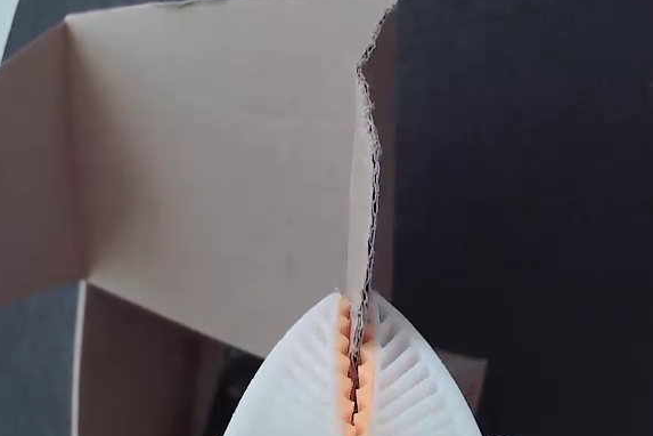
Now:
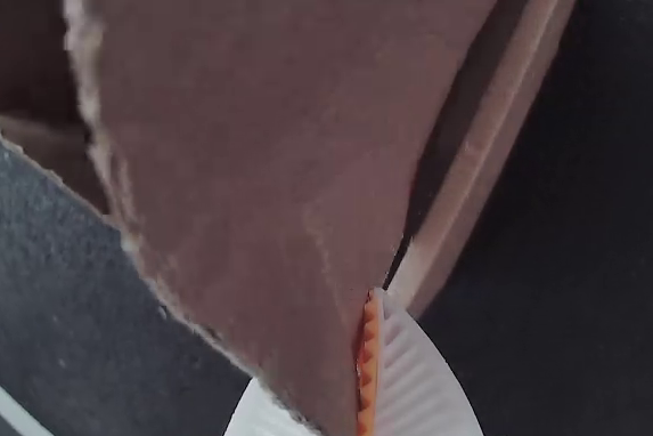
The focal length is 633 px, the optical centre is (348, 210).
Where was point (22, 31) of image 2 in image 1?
out of view
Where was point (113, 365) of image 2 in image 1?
out of view
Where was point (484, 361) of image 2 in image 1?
out of view
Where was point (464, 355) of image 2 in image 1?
out of view
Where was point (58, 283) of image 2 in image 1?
out of view
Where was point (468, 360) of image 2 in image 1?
out of view
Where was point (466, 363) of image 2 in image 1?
out of view
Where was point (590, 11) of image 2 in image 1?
[501, 416]
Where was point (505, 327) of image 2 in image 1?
out of view
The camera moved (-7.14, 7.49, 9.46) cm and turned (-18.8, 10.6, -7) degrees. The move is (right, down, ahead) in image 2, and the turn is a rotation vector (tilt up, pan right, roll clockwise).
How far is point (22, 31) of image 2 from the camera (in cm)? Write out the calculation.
Match in image 1: out of view, so can't triangulate
Estimated depth ≈ 18.9 cm
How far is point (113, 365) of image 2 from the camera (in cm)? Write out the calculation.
Match in image 1: out of view, so can't triangulate
Estimated depth ≈ 28.2 cm
